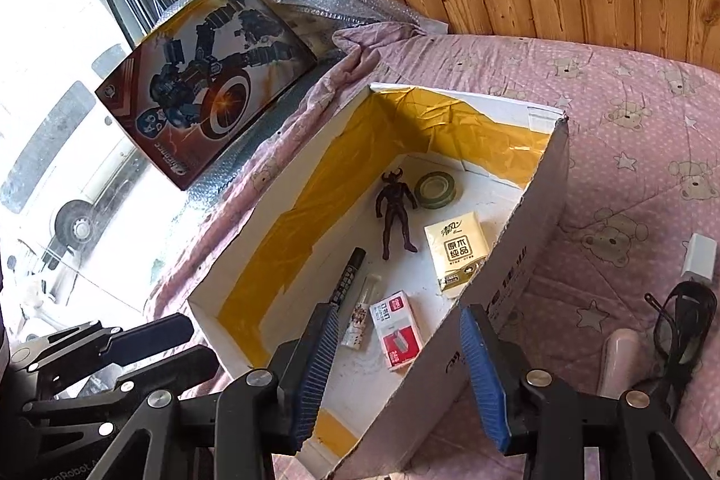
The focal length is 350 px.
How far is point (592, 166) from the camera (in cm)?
33.7
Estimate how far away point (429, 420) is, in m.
0.23
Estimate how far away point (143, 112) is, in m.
0.56
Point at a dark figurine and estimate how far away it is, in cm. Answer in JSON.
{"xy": [393, 210], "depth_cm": 39.4}
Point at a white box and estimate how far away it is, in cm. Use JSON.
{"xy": [516, 269], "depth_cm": 24.0}
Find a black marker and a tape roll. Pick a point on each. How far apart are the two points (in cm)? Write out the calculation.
Black marker: at (349, 275), depth ≈ 36.3 cm
Tape roll: at (439, 189), depth ≈ 39.3 cm
Offset in the image plane ≈ 13.6 cm
Depth offset = 39.3 − 36.3 = 3.0 cm
Total distance = √(offset in the image plane² + depth offset²) = √(13.6² + 3.0²) = 13.9 cm
